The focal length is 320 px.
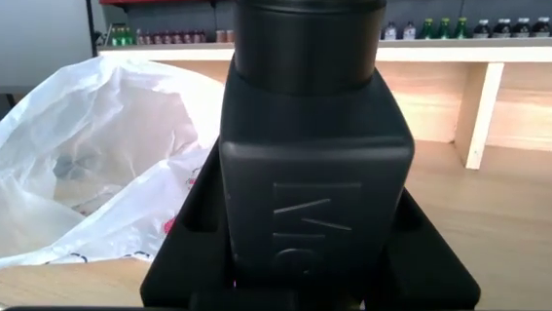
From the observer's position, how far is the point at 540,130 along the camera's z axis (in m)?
0.50

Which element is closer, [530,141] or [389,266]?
[389,266]

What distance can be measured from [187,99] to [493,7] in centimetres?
158.4

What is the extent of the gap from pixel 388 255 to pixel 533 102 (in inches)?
22.15

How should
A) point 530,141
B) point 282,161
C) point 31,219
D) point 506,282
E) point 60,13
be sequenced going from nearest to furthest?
1. point 282,161
2. point 506,282
3. point 31,219
4. point 530,141
5. point 60,13

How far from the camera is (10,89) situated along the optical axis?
66.3cm

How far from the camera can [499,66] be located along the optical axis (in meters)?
0.42

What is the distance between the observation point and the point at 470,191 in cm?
43.1

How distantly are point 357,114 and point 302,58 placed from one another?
0.01 meters

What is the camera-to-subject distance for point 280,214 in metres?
0.06

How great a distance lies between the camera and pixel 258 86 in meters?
0.07

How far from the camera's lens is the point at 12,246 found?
0.33 m

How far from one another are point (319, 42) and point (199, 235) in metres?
0.05

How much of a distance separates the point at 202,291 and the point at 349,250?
0.106 feet

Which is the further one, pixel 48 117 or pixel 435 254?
pixel 48 117

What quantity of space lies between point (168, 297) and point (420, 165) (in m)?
0.50

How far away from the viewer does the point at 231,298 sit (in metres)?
0.06

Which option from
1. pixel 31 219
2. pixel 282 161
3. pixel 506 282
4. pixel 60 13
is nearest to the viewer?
pixel 282 161

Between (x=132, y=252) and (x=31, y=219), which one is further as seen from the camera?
(x=31, y=219)

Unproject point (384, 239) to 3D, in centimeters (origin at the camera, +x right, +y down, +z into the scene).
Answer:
(2.4, 1.8, 7.0)

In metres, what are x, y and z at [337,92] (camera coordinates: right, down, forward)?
(0.013, -0.013, 0.065)

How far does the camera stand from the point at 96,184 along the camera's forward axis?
504mm

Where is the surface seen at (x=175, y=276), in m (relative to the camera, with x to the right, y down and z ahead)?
(-0.022, 0.026, 0.068)
